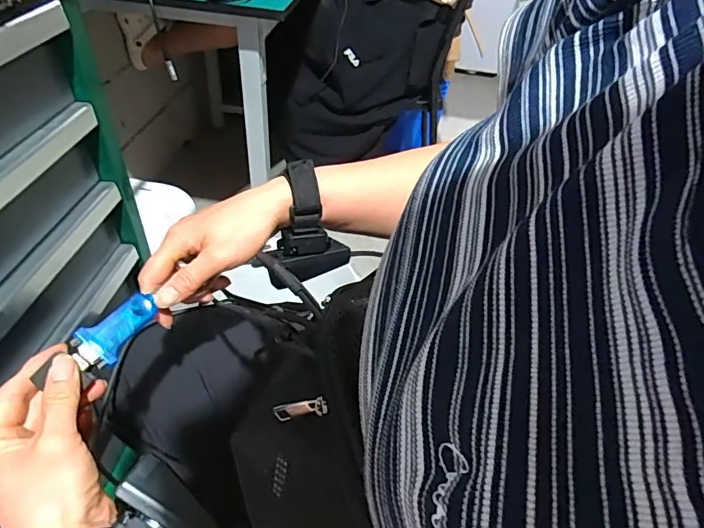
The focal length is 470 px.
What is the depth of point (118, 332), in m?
0.352
